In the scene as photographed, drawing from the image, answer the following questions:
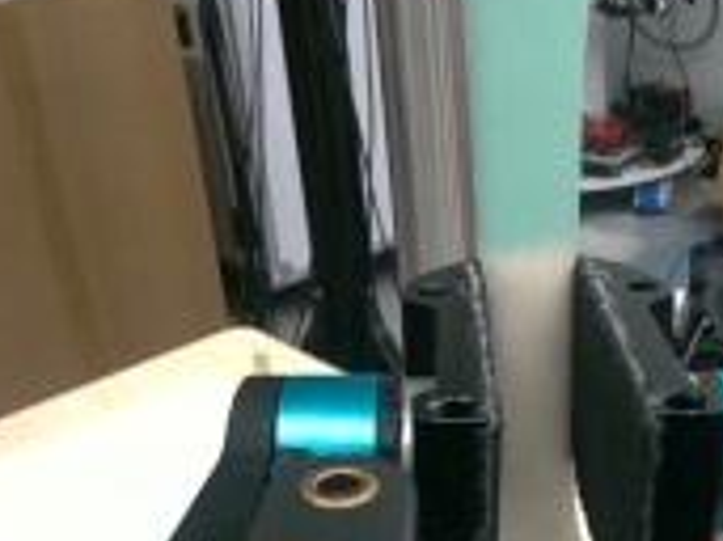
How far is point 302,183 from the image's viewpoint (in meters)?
1.549

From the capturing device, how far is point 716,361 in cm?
171.5

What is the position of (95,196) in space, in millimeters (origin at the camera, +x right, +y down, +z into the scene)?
(-545, -151, 1956)

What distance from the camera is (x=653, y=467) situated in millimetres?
73

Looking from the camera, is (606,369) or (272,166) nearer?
(606,369)

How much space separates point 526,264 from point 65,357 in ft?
6.599

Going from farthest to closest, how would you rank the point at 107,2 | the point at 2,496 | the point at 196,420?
the point at 107,2
the point at 196,420
the point at 2,496

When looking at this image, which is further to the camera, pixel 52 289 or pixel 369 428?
pixel 52 289

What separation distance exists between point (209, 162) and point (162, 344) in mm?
426

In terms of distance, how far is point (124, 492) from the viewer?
60.8cm

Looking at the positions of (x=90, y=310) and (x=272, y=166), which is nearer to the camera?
(x=272, y=166)

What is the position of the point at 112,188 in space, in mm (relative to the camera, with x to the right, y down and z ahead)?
(-514, -170, 1971)

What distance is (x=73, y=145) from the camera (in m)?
1.907

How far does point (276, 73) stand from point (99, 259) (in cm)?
68.4

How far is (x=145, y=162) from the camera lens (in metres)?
2.005

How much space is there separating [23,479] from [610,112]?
294.4 centimetres

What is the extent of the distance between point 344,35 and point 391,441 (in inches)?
54.62

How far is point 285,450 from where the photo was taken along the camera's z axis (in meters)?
0.083

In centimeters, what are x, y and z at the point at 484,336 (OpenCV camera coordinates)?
(1.2, 0.6, 8.9)

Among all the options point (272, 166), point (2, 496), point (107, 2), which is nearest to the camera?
point (2, 496)

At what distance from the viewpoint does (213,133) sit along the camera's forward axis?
83.55 inches

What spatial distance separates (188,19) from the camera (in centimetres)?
206.8

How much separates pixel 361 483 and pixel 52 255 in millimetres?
1965
